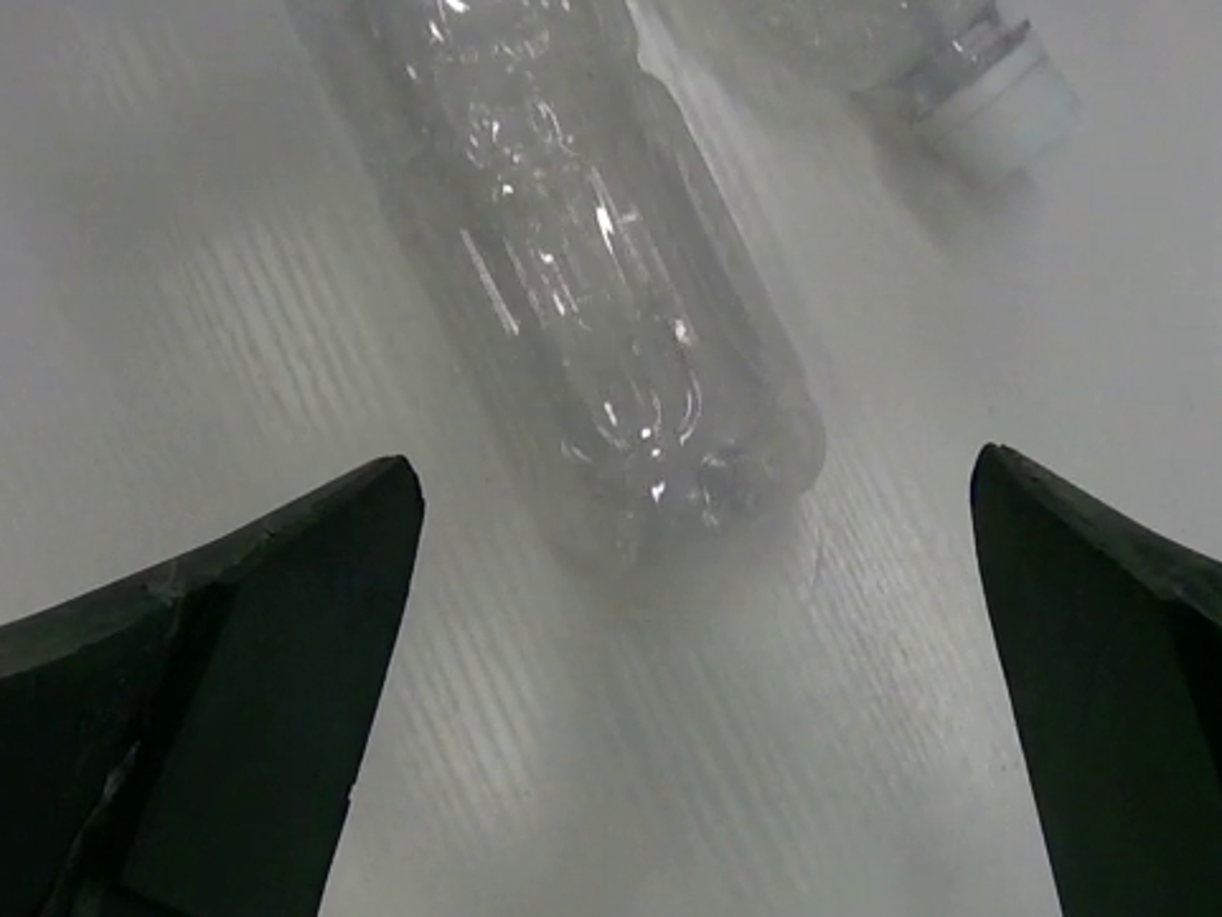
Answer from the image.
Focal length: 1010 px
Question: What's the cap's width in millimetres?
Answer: 20

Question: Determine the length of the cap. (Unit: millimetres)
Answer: 28

